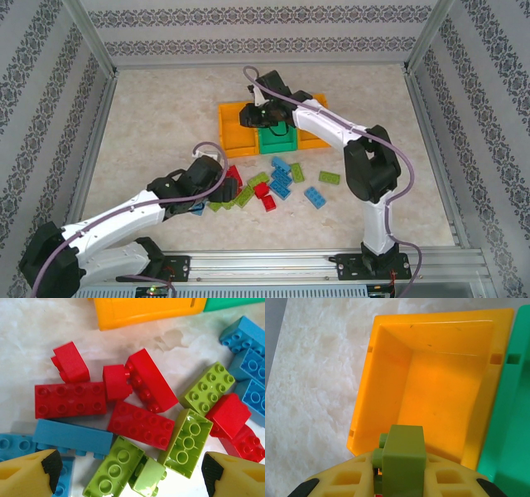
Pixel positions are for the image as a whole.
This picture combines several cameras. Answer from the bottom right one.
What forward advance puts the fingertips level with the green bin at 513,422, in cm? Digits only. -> 6.6
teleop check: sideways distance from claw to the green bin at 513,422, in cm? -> 11.6 right
